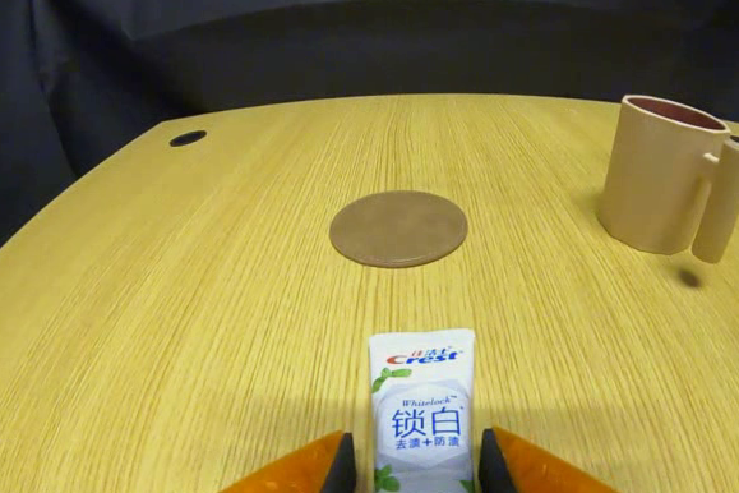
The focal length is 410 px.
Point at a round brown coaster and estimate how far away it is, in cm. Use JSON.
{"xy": [397, 229], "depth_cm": 26.5}
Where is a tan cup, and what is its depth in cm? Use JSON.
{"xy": [665, 176], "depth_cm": 20.5}
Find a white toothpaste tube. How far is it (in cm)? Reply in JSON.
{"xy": [423, 470], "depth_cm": 13.0}
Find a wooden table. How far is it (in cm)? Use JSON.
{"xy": [121, 317], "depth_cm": 19.8}
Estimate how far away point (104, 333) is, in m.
0.187
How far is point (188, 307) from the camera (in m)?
0.207
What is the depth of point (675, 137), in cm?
18.6
